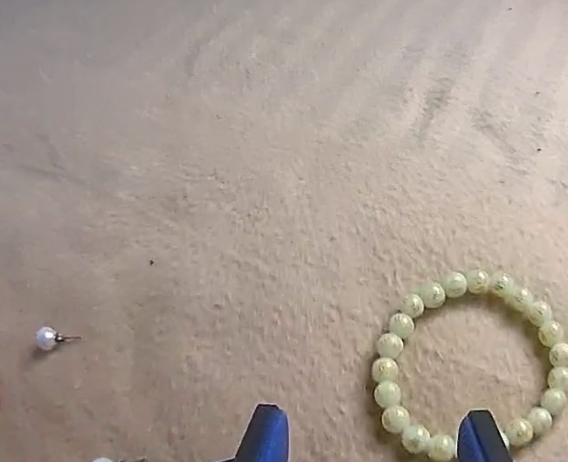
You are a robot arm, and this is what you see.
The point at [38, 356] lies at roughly 7.1 inches from the camera.
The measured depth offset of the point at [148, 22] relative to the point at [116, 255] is 3.8 inches.
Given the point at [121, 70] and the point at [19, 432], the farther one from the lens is the point at [121, 70].
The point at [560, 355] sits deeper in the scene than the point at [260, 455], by 1.8 inches.
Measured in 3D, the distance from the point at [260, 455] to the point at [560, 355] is 3.9 inches.
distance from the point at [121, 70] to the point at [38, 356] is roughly 6.2 inches
